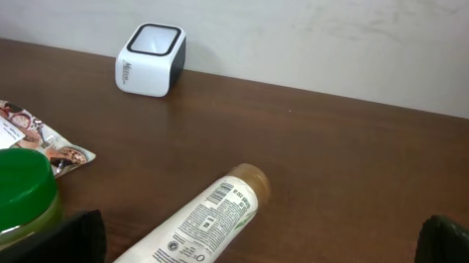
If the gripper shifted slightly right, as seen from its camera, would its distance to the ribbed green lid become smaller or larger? larger
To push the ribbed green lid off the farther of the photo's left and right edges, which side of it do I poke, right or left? left
